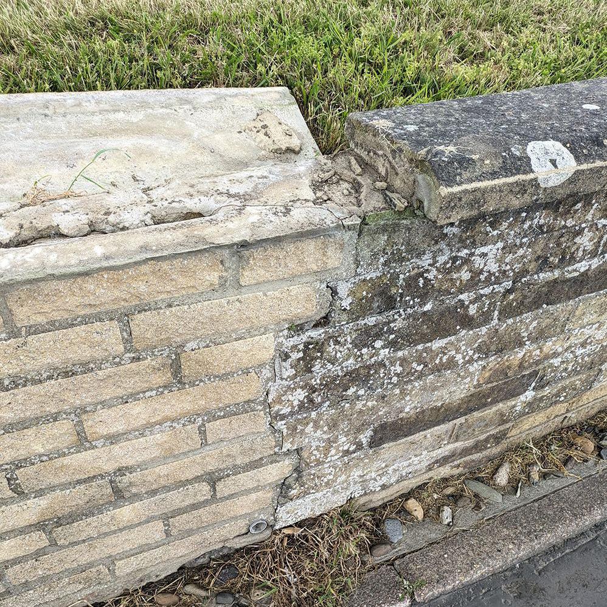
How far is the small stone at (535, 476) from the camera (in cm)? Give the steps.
Edges: (534, 464), (534, 485)
True size ≈ 10.0 cm
Apparent size = 485 − 464 = 21 px
Focal length ≈ 530 px
Depth = focal length × true size ÷ apparent size = 530 × 10.0 ÷ 21 = 252.4 cm
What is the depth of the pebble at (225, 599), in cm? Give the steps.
Edges: (215, 598), (235, 598)
True size ≈ 7.9 cm
Apparent size = 235 − 215 = 20 px
Depth = focal length × true size ÷ apparent size = 530 × 7.9 ÷ 20 = 209.3 cm
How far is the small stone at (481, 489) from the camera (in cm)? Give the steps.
Edges: (464, 481), (502, 501)
True size ≈ 20.0 cm
Apparent size = √((502 − 464)² + (501 − 481)²) = 43 px
Depth = focal length × true size ÷ apparent size = 530 × 20.0 ÷ 43 = 246.5 cm
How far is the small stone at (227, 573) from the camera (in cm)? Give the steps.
Edges: (216, 580), (237, 569)
True size ≈ 9.7 cm
Apparent size = √((237 − 216)² + (580 − 569)²) = 24 px
Depth = focal length × true size ÷ apparent size = 530 × 9.7 ÷ 24 = 214.2 cm
